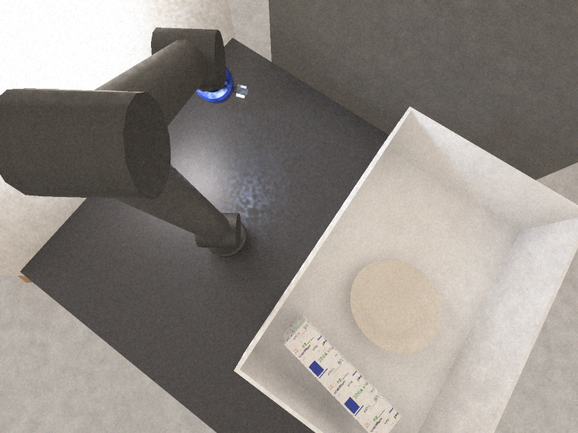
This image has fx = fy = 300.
Where along the depth axis is the box at pixel x=339, y=377, counting from the camera?
Answer:
Approximately 0.518 meters.
Where along the depth axis is the plate at pixel x=396, y=306, counting from the camera?
Answer:
Approximately 0.666 meters.
Where along the depth axis is the spot at x=521, y=206, counting from the camera?
Answer:
Approximately 0.656 meters.
